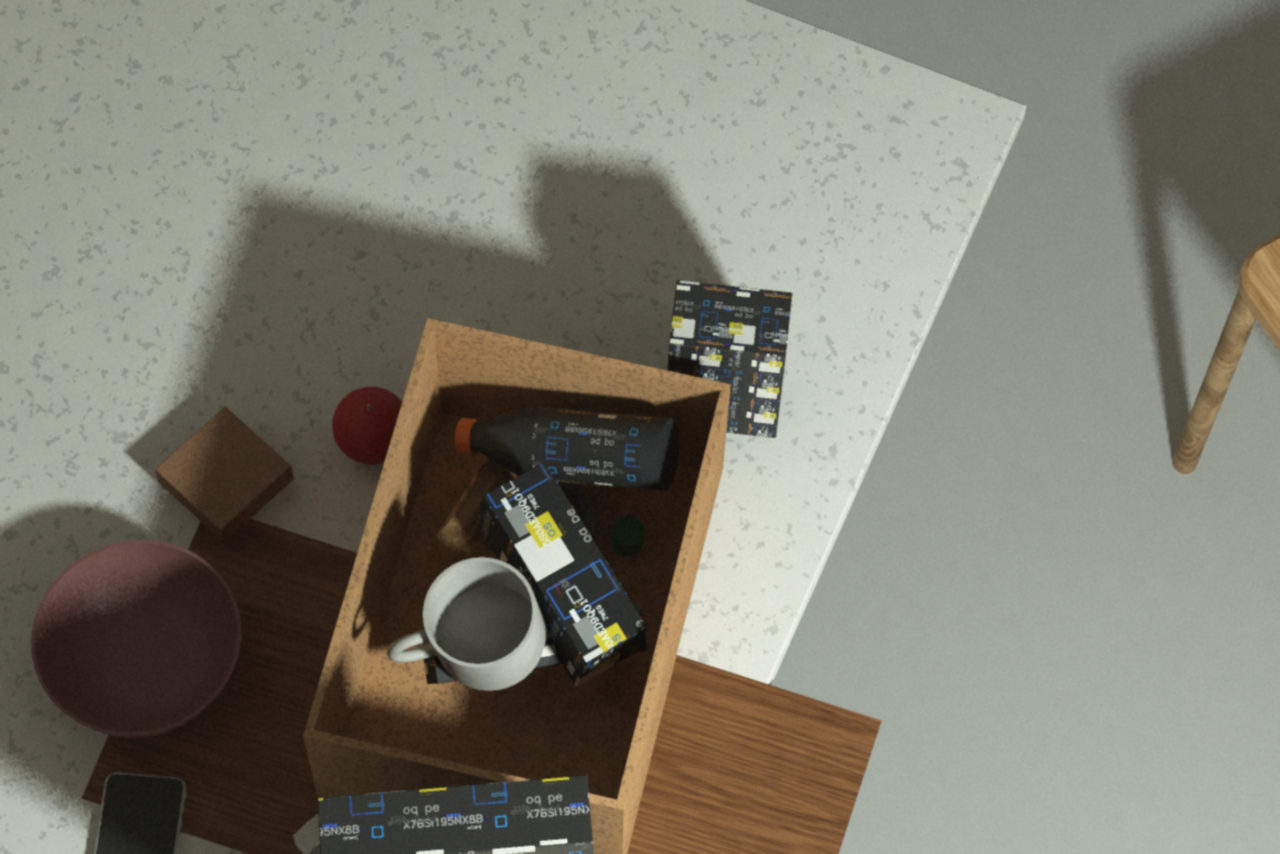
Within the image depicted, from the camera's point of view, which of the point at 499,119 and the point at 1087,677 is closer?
the point at 499,119

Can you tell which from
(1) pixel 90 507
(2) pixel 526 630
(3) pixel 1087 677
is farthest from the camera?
(3) pixel 1087 677

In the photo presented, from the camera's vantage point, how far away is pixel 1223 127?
3909 millimetres

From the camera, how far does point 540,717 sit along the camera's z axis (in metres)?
2.778

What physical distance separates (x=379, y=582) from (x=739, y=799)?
1.157 feet

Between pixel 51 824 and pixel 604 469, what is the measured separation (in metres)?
0.547

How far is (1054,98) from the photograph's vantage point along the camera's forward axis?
154.43 inches

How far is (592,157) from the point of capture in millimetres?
3011

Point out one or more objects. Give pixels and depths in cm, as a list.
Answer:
- cap (627, 536): 282.3 cm
- mug (479, 625): 268.4 cm

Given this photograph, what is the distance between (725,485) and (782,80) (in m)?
0.415

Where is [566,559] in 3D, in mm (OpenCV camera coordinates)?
(-60, 107, 2665)

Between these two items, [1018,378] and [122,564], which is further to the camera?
[1018,378]

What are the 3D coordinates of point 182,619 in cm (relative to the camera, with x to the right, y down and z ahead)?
(-39.1, 16.4, 280.7)

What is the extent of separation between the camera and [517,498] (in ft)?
8.777

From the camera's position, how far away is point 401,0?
3080 millimetres

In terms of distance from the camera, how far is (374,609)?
276.5cm

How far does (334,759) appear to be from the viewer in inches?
103.44

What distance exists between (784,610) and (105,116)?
0.785 m
